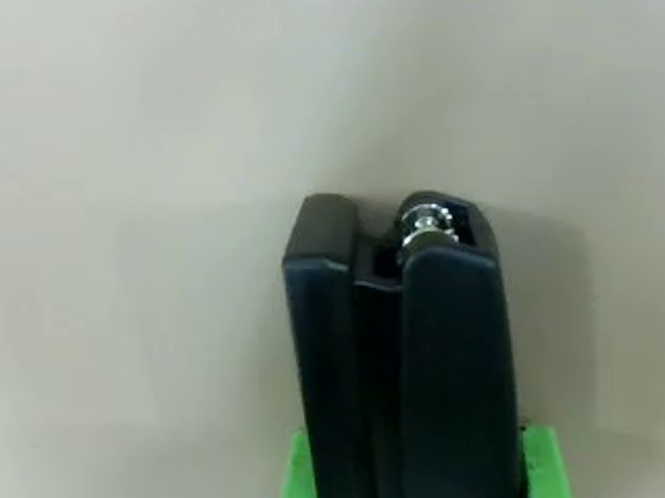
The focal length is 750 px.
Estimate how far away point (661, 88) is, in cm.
12.4
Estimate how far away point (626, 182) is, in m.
0.132
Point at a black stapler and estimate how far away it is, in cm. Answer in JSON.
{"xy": [407, 467], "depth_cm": 12.1}
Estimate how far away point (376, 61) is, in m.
0.126
